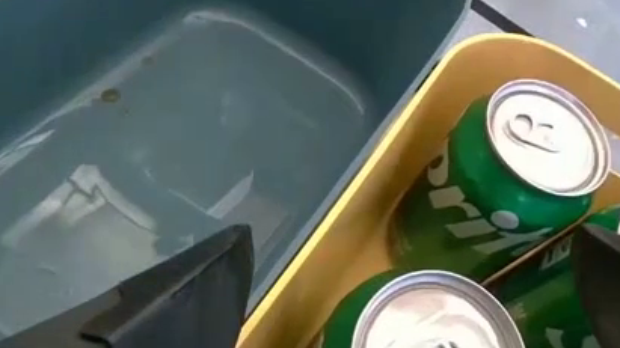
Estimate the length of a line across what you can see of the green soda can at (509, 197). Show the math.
True span: about 5.9 cm
Endpoints: (442, 149), (557, 232)
Span in the image = sqrt((557 - 442)^2 + (232 - 149)^2) = 142 px
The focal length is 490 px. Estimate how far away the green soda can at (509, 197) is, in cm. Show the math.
Distance from the camera = focal length * true span / span in the image = 490 * 5.9 / 142 = 20.4 cm
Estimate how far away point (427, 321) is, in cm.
14.9
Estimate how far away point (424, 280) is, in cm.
15.5
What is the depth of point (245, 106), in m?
0.312
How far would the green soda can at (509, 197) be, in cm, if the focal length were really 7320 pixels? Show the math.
Distance from the camera = focal length * true span / span in the image = 7320 * 5.9 / 142 = 304.1 cm
